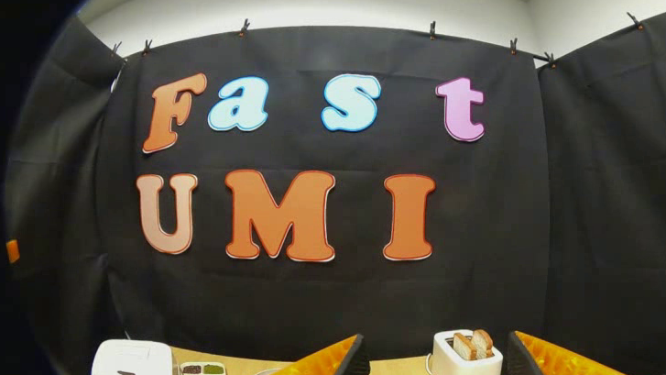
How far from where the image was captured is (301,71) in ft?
3.279

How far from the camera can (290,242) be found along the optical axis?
918mm

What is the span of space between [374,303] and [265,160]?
628mm

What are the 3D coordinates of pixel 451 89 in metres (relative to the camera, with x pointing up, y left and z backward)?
(0.411, -0.398, -0.947)

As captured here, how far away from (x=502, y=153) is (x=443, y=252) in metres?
0.452

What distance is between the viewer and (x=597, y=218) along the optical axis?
60.4 centimetres

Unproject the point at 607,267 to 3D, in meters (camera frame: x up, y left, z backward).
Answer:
(-0.255, -0.752, -0.526)

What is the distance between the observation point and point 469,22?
121.8cm

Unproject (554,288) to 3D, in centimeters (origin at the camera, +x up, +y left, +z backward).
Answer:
(-38.6, -71.2, -71.6)

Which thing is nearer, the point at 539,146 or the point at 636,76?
the point at 636,76

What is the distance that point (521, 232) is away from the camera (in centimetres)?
83.2

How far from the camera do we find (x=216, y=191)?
947 millimetres

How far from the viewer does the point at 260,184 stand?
36.82 inches

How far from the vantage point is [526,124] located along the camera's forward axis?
0.900 meters

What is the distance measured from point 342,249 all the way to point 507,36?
5.029ft

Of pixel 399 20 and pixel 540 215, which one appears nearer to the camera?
pixel 540 215

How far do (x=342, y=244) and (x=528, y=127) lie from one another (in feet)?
2.701

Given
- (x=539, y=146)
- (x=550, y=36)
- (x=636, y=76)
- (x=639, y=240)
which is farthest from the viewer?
(x=550, y=36)

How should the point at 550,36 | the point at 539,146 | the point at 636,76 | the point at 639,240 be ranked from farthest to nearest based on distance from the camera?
the point at 550,36, the point at 539,146, the point at 636,76, the point at 639,240

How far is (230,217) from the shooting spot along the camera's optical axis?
935mm

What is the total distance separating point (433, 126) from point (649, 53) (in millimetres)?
839

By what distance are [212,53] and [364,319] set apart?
127.0 cm
